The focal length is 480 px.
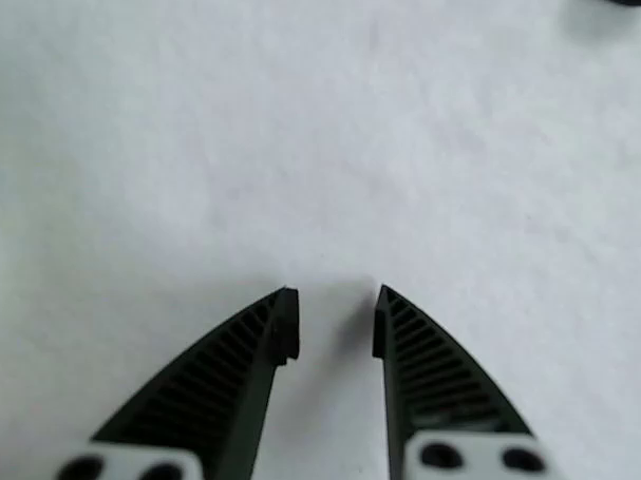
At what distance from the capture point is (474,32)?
0.140 m

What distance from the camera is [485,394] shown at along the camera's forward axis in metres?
0.091

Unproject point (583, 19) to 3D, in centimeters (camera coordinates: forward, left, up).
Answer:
(13.9, -7.7, 6.5)

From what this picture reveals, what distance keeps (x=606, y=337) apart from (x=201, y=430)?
0.119 metres

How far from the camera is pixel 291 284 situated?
0.468 feet

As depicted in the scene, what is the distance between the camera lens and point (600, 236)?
0.459 ft

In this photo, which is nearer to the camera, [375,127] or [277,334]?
[277,334]

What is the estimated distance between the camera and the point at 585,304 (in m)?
0.140

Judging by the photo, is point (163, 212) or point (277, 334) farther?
point (163, 212)

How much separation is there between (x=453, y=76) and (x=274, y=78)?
53 millimetres

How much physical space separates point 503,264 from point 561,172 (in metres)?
0.032

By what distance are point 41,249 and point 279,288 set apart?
0.072 metres

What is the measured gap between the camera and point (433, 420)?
0.084m

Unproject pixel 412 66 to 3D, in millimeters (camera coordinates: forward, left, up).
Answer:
(141, -27, 51)

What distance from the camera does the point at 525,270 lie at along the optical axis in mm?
141

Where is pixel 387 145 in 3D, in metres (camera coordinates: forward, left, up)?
(0.141, -0.020, 0.028)

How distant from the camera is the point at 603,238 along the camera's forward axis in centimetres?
14.0

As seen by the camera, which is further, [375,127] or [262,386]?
[375,127]

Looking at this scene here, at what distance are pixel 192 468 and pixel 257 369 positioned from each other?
3.2 cm

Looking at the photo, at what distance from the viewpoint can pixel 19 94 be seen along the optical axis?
14.3 cm

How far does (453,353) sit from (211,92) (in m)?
0.100
